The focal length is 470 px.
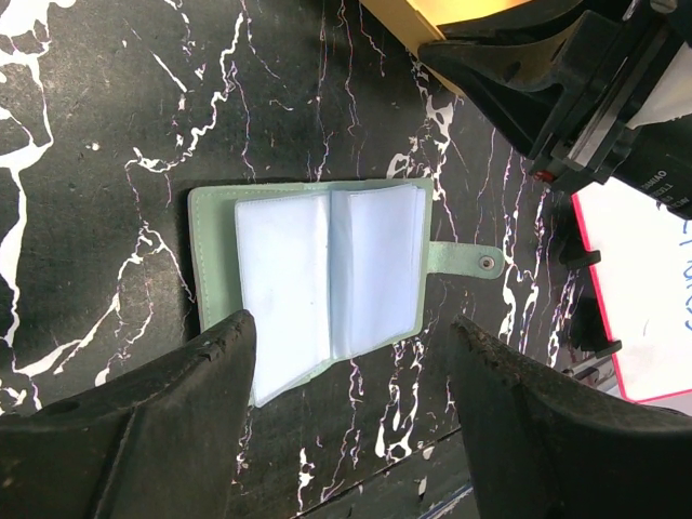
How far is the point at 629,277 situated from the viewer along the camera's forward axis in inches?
17.75

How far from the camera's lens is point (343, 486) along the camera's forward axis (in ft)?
0.985

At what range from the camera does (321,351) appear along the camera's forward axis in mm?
255

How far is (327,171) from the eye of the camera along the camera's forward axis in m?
0.245

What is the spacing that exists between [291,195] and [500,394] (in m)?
0.155

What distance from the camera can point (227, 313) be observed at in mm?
212

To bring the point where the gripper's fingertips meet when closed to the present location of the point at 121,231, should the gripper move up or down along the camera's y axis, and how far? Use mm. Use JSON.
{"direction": "up", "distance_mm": 30}

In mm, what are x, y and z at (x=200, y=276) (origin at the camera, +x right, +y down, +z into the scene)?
(-61, 7, 199)

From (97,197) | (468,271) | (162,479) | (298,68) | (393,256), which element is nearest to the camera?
(162,479)

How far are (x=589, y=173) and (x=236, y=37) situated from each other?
0.496 feet

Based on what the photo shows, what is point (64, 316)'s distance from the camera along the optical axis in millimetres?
176

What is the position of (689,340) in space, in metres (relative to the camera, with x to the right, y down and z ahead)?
(0.384, 0.090, 0.507)

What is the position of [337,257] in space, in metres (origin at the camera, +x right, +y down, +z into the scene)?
(-0.004, -0.001, 0.250)

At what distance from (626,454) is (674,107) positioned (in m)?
0.126

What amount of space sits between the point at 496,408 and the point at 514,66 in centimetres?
13.8

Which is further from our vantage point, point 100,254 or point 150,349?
point 150,349

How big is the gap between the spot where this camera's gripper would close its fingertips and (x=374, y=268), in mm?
117

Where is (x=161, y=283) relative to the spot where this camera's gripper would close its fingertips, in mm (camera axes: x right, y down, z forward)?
(-79, -9, 49)

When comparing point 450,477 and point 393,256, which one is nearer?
point 393,256

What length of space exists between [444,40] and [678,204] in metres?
0.127

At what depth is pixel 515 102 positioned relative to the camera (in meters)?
0.209

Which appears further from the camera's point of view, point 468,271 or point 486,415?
point 468,271

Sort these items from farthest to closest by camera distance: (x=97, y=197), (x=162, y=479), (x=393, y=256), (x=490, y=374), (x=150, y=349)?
(x=393, y=256) → (x=150, y=349) → (x=97, y=197) → (x=490, y=374) → (x=162, y=479)

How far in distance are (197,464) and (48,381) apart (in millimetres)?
115

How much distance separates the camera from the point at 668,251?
16.86 inches

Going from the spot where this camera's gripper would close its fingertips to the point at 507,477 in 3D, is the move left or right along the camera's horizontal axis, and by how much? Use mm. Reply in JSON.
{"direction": "right", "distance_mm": 30}

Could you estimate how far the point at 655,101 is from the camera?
5.34 inches
